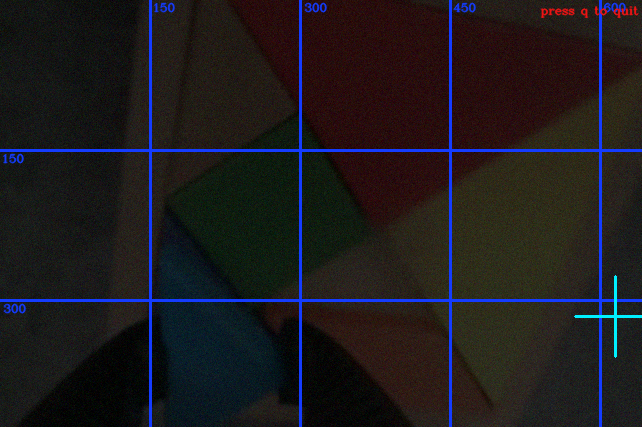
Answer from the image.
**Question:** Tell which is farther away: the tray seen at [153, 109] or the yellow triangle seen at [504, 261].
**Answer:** the yellow triangle

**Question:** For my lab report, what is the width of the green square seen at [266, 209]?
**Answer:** 3.6cm

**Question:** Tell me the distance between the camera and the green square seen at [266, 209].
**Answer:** 13.2cm

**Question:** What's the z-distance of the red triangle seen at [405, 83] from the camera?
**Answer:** 12.3cm

